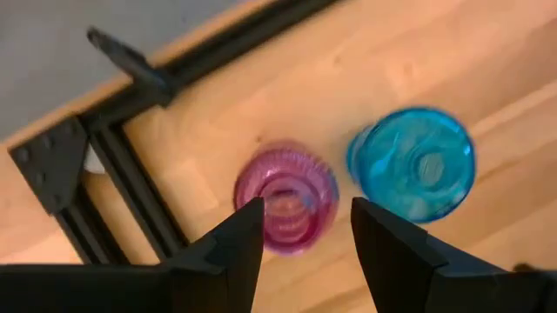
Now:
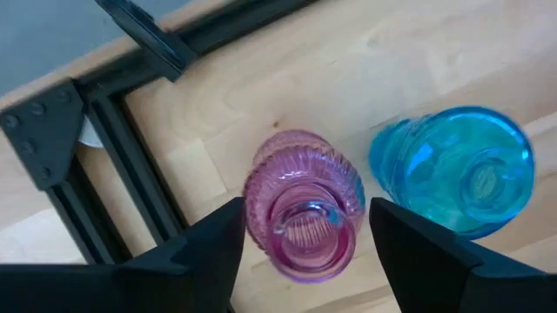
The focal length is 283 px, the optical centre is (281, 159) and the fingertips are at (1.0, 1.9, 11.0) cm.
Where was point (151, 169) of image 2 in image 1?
[150, 189]
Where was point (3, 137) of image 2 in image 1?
[16, 171]
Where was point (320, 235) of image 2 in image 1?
[296, 220]
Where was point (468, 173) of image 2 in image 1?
[415, 162]
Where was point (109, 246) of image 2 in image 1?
[113, 262]
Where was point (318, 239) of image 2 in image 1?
[295, 223]
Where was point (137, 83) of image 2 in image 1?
[133, 112]
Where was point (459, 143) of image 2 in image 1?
[407, 139]
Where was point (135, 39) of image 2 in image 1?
[129, 75]
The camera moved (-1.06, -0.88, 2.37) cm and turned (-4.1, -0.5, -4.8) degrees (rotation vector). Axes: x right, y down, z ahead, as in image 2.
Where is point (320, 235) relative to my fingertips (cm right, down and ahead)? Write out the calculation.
Match in image 1: (296, 220)
Lens distortion: small
Without the rotation = (296, 220) rotated by (4.1, 0.5, 4.8) degrees = (294, 200)
Disparity in y = 200 - 235 = -35 px
Pixels from centre = 200 - 159 = 41 px
Depth = (focal length * move down - pixels from centre * move ahead) / disparity = (283 * (-0.88) - 41 * 2.37) / (-35) = (-249.04 - 97.17) / (-35) = -346.21 / (-35) = 9.9 cm
Right of the camera = (x - centre x) * depth / focal length = (320 - 281) * 9.9 / 283 = 1.4 cm
Down from the camera = (y - centre y) * depth / focal length = (235 - 159) * 9.9 / 283 = 2.7 cm
Offset = (right, down, depth) - fingertips = (1.4, 2.7, 9.9) - (1.0, 1.9, 11.0) = (0.4, 0.8, -1.1) cm
Between the fingers? yes
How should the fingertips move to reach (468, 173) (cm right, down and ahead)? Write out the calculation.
Match in image 1: (415, 162)
Lens distortion: small
Without the rotation = (415, 162) rotated by (4.1, 0.5, 4.8) degrees = (418, 153)
Disparity in x = 418 - 468 = -50 px
Pixels from centre = 418 - 281 = 137 px
Depth = (focal length * move right - pixels from centre * move ahead) / disparity = (283 * (-1.06) - 137 * 2.37) / (-50) = (-299.98 - 324.69) / (-50) = -624.67 / (-50) = 12.5 cm
Right of the camera = (x - centre x) * depth / focal length = (468 - 281) * 12.5 / 283 = 8.3 cm
Down from the camera = (y - centre y) * depth / focal length = (173 - 159) * 12.5 / 283 = 0.6 cm
Offset = (right, down, depth) - fingertips = (8.3, 0.6, 12.5) - (1.0, 1.9, 11.0) = (7.3, -1.3, 1.5) cm
Between the fingers? no
